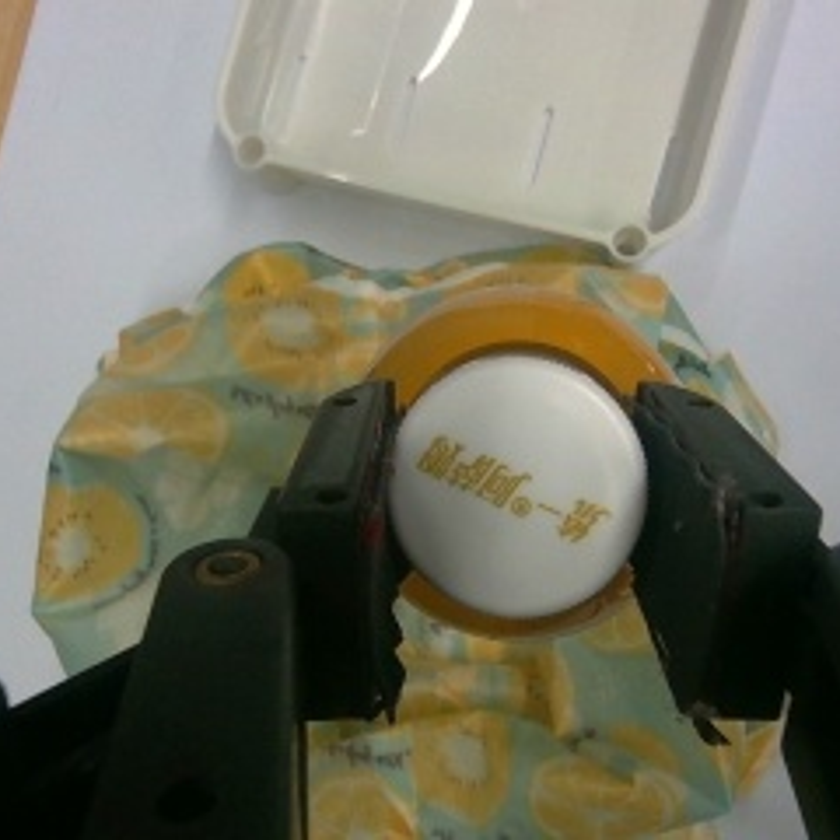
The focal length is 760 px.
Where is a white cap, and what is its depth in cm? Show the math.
Location: (519, 463)
Opposite edges: (518, 355), (518, 617)
Apparent span = 617 − 355 = 262 px
Real span ≈ 3.2 cm
Depth = focal length × real span ÷ apparent span = 760 × 3.2 ÷ 262 = 9.3 cm
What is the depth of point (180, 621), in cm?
6.5
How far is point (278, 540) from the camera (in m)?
0.078
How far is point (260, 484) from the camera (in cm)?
28.0
